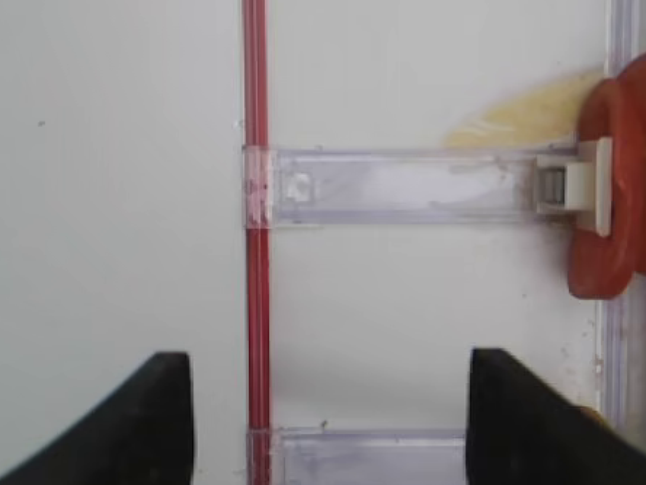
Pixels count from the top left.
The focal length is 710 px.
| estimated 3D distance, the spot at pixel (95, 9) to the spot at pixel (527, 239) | 0.224 m |
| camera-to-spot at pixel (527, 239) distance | 0.332 m |
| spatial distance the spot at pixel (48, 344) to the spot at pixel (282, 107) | 0.159 m |
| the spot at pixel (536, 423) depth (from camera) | 0.091 m |
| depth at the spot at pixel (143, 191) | 0.334 m |
